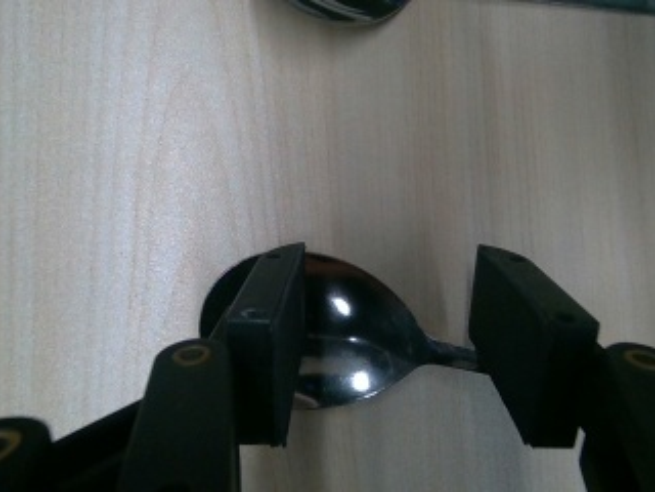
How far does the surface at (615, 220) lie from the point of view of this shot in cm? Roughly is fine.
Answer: 13 cm
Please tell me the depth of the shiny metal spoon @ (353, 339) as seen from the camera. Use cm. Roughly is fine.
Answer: 9 cm
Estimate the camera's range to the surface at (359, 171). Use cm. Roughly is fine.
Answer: 12 cm
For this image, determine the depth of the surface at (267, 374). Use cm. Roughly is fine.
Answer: 7 cm
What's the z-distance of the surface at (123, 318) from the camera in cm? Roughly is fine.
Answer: 11 cm
